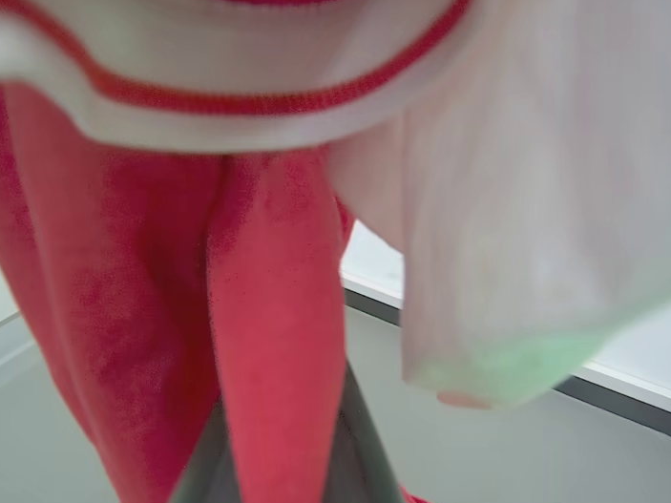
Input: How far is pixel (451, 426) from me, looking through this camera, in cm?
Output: About 65.7 cm from the camera.
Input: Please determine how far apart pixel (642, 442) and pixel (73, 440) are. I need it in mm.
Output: My estimate is 792 mm.
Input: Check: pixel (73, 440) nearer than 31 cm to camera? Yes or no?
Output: no
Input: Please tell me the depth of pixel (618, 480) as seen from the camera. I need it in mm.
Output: I'd say 576 mm.
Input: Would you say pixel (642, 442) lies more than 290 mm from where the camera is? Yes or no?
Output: yes
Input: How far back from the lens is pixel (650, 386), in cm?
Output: 64.7 cm from the camera.
